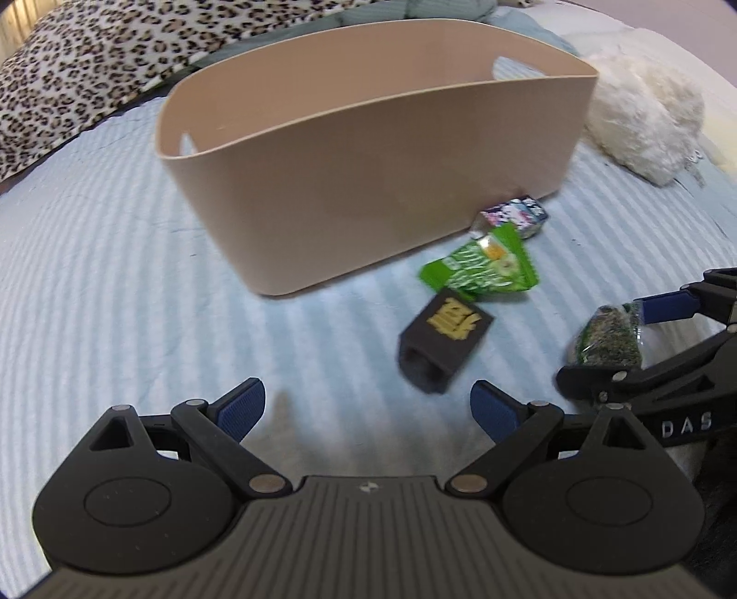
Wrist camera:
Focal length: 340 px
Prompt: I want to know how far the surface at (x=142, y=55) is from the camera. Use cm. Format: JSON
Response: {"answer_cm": 38.4}

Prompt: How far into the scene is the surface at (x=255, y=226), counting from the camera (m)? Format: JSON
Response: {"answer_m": 0.157}

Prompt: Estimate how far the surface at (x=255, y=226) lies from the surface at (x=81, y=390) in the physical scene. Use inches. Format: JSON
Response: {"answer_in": 7.1}

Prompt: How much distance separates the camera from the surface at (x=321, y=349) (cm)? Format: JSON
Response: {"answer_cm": 19.1}

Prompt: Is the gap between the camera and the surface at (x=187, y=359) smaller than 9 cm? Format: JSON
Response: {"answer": false}

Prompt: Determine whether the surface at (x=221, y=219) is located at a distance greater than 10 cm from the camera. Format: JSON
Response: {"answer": true}

